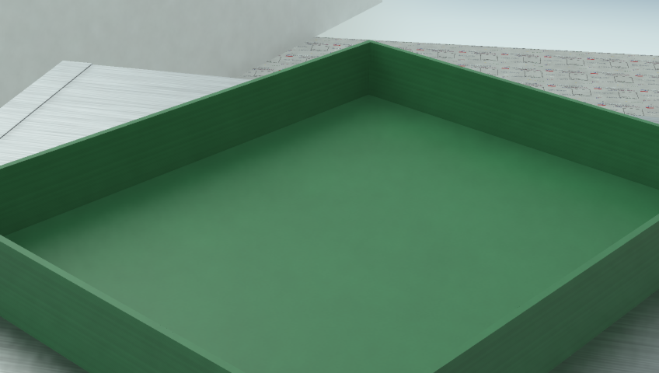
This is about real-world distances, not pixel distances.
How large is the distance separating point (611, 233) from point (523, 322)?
107 mm

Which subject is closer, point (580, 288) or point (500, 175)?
point (580, 288)

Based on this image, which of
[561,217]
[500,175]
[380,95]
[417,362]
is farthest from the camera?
[380,95]

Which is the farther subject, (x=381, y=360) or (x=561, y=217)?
(x=561, y=217)

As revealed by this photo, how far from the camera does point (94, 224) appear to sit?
40.8 centimetres

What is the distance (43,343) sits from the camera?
345mm

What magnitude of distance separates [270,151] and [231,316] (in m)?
0.126

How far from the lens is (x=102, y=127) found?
49.6 centimetres

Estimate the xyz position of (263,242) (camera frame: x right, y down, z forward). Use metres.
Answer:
(-0.022, 0.019, 0.399)

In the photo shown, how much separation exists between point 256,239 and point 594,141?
5.64 inches

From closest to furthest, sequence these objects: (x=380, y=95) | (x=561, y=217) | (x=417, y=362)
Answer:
(x=417, y=362) → (x=561, y=217) → (x=380, y=95)

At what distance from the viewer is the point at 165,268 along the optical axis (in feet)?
1.250

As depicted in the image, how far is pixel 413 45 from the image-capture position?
506.3 centimetres

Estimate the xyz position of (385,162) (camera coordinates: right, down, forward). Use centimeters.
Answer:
(2.2, -0.9, 46.0)

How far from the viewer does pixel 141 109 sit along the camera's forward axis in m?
0.516

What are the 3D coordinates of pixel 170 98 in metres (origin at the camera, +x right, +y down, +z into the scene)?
(-0.071, -0.040, 0.528)

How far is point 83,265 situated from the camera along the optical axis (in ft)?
1.253

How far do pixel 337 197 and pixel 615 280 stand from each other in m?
0.117

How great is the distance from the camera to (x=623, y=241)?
0.350 metres

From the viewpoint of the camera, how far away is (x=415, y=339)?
345 millimetres

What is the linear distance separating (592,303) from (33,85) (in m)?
0.299

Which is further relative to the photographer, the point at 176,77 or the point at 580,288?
the point at 176,77

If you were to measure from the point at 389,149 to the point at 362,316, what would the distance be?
0.129 m
